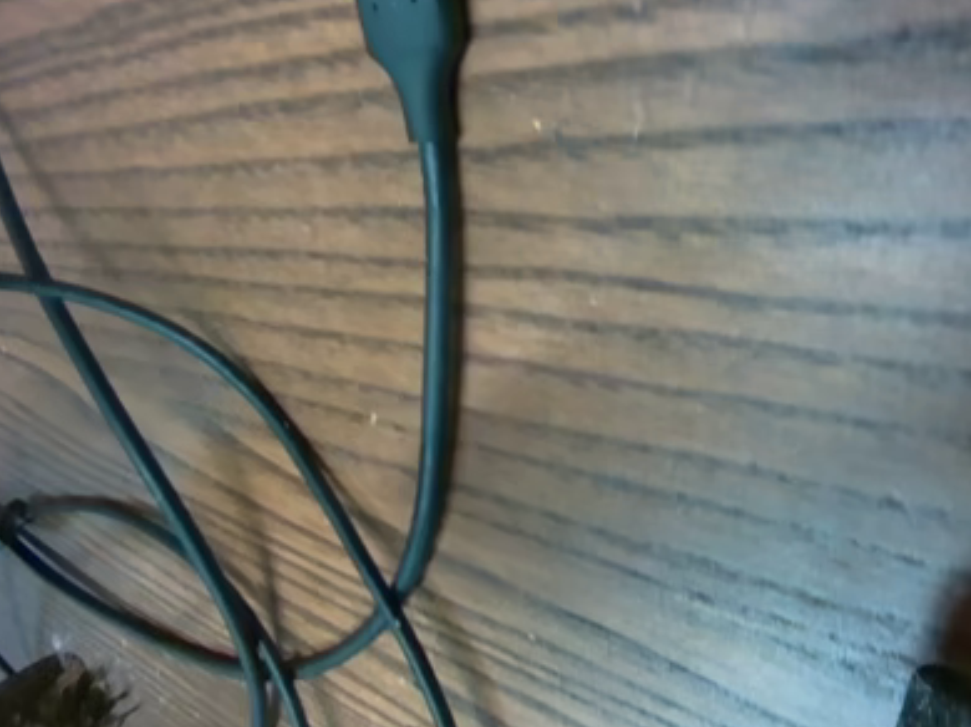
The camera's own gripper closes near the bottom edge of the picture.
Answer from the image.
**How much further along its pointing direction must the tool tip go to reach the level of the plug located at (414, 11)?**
The plug located at (414, 11): 45 millimeters.

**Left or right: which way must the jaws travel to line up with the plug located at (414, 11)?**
The plug located at (414, 11)? left.

